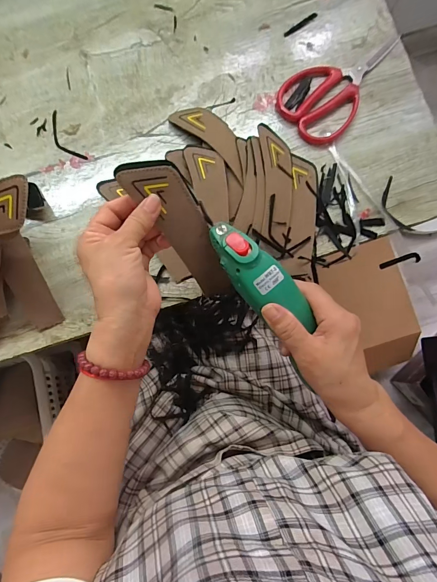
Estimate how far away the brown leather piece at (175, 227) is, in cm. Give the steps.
Edges: (133, 162), (234, 292)
Actual size parallel to the image plane ≈ 15.6 cm
Size in the image = √((234 − 133)² + (292 − 162)²) = 165 px
Focal length ≈ 320 px
Depth = focal length × actual size / size in the image = 320 × 15.6 / 165 = 30.3 cm
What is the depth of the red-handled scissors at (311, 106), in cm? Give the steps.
Edges: (299, 135), (398, 36)
Actual size parallel to the image plane ≈ 18.6 cm
Size in the image = √((398 − 299)² + (135 − 36)²) = 140 px
Depth = focal length × actual size / size in the image = 320 × 18.6 / 140 = 42.5 cm
